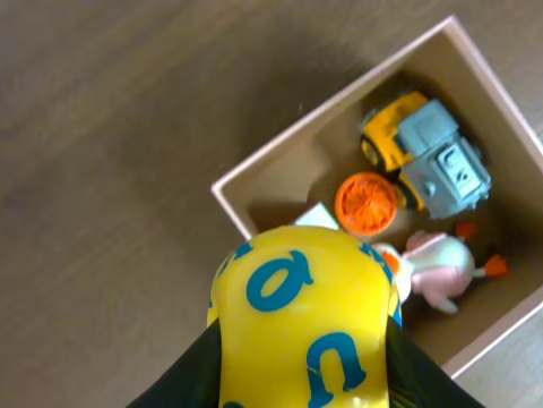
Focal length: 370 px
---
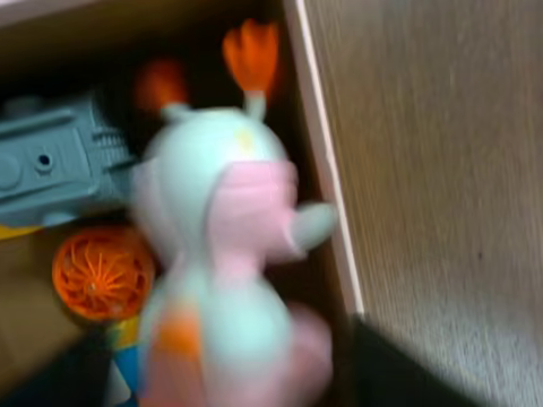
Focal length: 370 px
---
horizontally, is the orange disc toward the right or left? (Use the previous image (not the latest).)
right

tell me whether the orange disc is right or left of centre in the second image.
left

